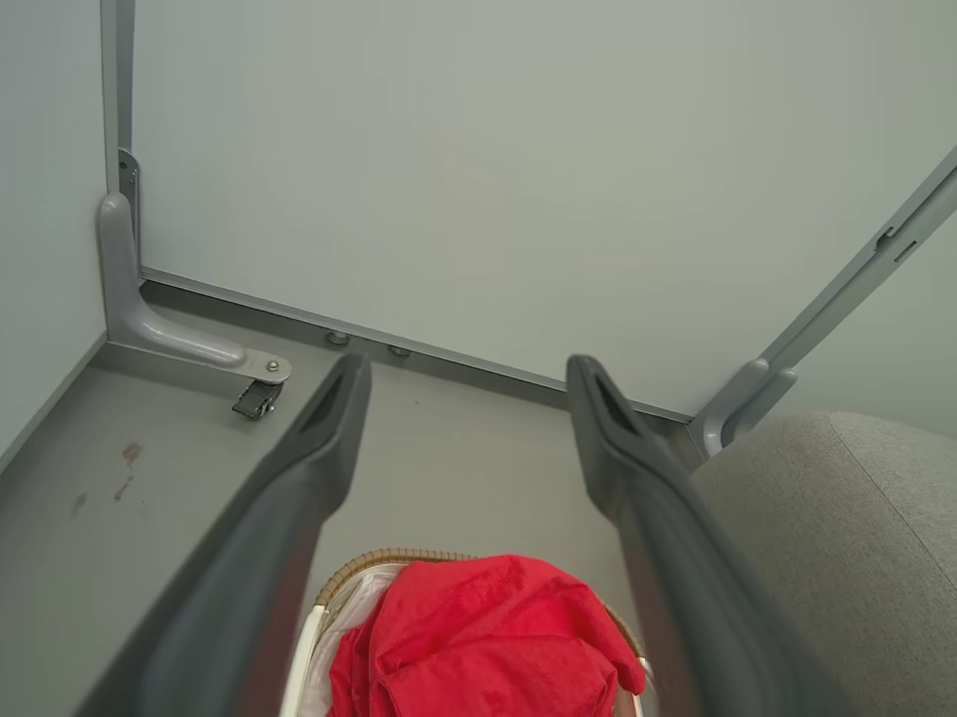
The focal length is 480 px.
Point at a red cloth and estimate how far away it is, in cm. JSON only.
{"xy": [486, 638], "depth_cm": 36.3}
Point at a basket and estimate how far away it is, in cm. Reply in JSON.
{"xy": [380, 564], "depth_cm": 40.3}
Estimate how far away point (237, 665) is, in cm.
5.3
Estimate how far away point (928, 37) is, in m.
0.506
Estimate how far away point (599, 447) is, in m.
0.083
